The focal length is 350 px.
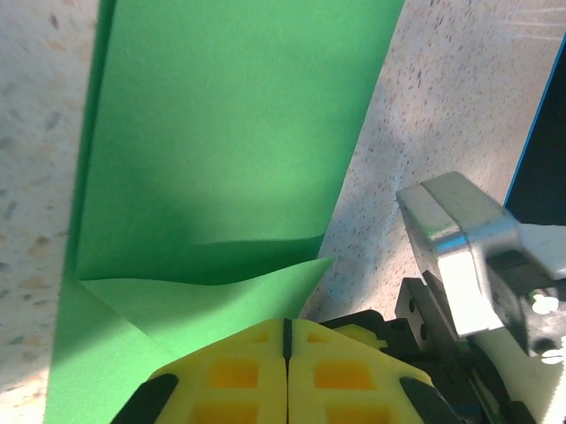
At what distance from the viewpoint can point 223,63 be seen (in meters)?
0.088

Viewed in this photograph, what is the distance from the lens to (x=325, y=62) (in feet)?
0.381

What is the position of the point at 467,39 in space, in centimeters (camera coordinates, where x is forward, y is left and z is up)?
(20.0, -10.8, 10.1)

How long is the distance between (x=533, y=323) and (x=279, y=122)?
9.0 cm

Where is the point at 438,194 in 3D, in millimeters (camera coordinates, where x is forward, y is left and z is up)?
(113, -51, 6)

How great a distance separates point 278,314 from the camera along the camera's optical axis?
0.470 ft

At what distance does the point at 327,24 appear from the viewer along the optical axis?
0.111 m

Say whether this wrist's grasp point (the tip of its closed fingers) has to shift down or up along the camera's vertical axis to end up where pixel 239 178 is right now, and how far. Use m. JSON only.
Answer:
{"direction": "up", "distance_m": 0.044}

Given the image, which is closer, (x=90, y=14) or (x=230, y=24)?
(x=90, y=14)

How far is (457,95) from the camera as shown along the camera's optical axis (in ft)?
0.716

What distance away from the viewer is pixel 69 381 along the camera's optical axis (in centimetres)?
8.5

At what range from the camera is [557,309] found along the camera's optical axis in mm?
87

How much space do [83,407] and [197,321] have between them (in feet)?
0.120

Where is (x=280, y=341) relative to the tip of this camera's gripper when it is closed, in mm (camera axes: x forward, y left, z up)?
(-17, 2, 6)

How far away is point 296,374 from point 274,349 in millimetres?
10

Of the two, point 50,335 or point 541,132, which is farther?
point 541,132

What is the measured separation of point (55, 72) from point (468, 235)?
0.334 feet

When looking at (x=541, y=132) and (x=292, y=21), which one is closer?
(x=292, y=21)

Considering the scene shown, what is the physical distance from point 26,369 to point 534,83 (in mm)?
494

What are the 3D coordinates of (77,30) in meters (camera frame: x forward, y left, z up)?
(0.063, 0.038, 0.034)

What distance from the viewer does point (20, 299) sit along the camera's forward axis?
0.233ft

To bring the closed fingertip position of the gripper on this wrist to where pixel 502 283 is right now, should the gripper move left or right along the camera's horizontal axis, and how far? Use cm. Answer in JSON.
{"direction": "right", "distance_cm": 5.5}

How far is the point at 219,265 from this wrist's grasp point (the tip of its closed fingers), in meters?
0.033

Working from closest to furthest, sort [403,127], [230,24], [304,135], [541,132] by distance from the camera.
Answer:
[230,24] < [304,135] < [403,127] < [541,132]

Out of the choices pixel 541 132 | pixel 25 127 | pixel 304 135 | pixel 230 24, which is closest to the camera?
pixel 25 127

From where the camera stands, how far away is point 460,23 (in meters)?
0.185

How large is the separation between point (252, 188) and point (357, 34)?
69mm
